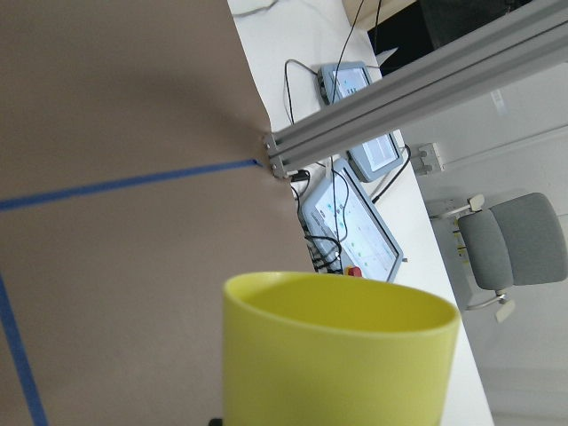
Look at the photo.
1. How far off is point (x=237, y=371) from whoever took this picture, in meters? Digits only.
0.110
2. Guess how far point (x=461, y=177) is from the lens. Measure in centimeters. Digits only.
232.9
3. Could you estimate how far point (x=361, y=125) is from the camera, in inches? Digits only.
20.1
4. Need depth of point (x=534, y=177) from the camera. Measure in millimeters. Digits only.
2098
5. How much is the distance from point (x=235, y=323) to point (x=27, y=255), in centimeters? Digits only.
33.5
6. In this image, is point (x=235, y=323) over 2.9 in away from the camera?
Yes
